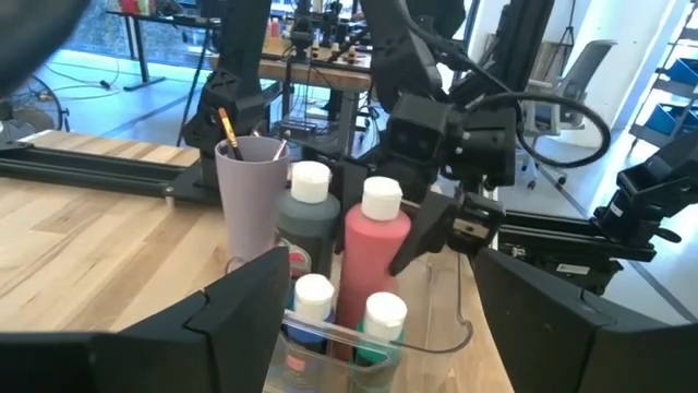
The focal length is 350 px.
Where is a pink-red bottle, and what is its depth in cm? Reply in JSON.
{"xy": [376, 223], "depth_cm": 24.5}
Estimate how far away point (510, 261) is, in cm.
9.4
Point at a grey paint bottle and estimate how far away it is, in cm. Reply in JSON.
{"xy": [307, 205], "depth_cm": 25.6}
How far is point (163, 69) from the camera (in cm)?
420.5
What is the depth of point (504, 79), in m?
0.407
